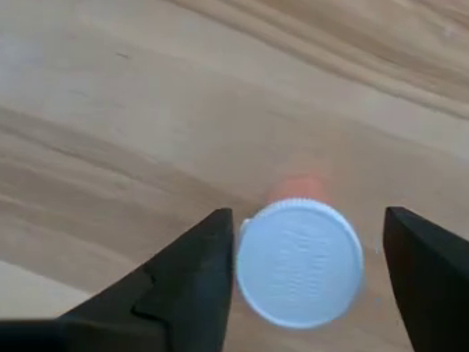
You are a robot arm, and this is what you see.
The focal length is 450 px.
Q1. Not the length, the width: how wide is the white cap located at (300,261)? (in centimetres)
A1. 2.6 cm

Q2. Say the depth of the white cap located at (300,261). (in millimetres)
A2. 89 mm

